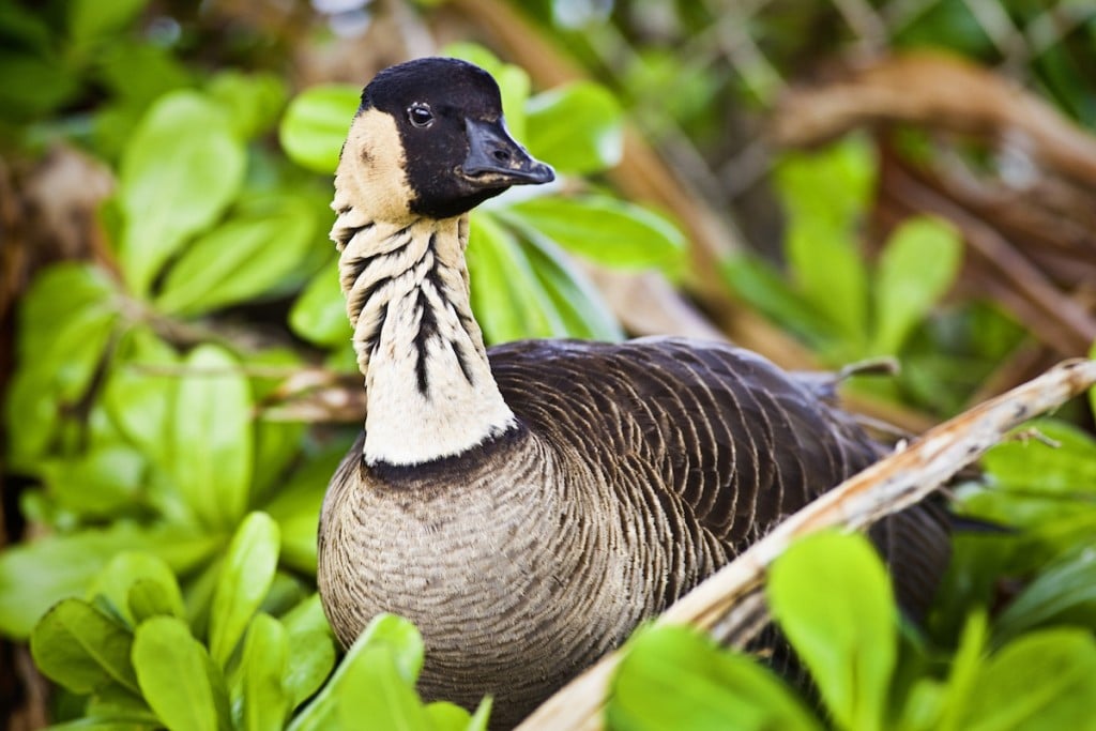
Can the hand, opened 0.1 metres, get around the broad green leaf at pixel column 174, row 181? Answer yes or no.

Yes.

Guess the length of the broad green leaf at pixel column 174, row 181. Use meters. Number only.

0.110

